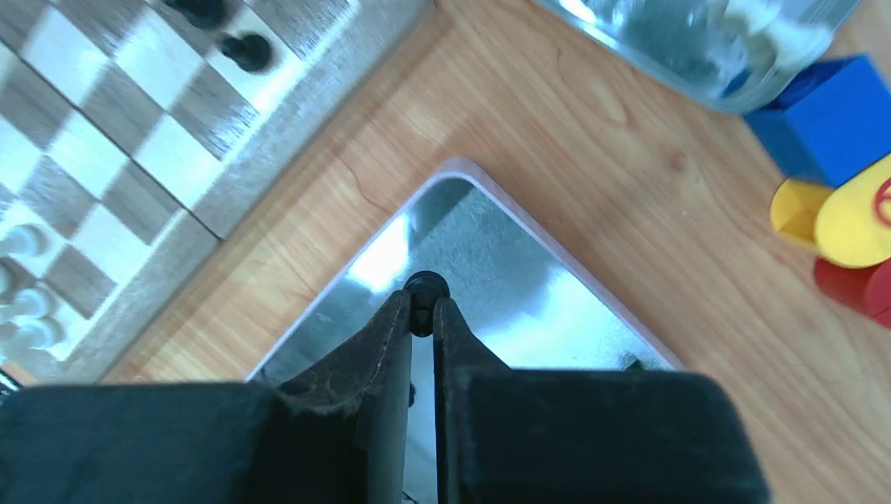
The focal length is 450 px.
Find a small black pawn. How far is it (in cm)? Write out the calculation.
Position in the image: (249, 49)
Opposite edges: (245, 35), (245, 70)
Span in pixels = 70 - 35 = 35 px
True span ≈ 1.4 cm
Depth = focal length · true span / span in pixels = 450 · 1.4 / 35 = 18.0 cm
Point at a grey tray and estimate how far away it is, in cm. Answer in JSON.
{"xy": [657, 32], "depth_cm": 19.2}
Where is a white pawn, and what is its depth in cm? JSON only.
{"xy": [23, 242], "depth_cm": 21.9}
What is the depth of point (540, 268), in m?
0.226
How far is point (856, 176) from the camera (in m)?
0.174
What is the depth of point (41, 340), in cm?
23.0
